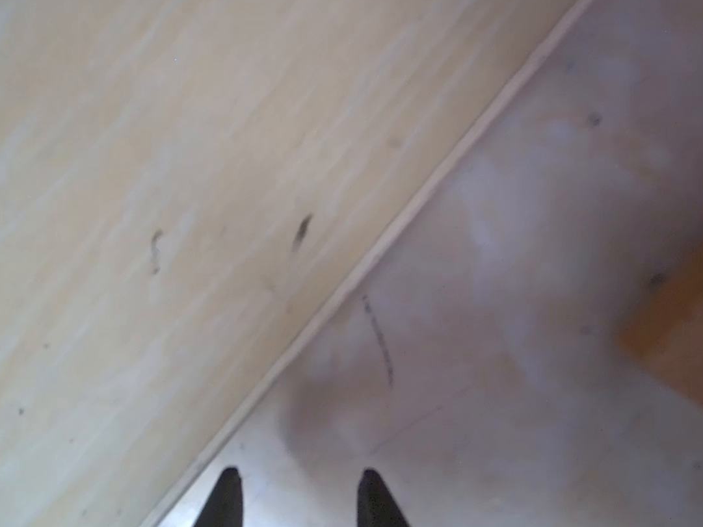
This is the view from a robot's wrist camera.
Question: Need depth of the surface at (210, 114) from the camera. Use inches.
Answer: The depth is 3.8 inches.

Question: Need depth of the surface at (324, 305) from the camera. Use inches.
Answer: The depth is 4.4 inches.

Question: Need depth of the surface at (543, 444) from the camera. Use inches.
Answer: The depth is 4.9 inches.

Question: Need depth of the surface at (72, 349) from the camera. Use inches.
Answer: The depth is 3.8 inches.

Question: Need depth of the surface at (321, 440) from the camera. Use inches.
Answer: The depth is 4.6 inches.

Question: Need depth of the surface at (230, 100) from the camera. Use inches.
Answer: The depth is 3.9 inches.

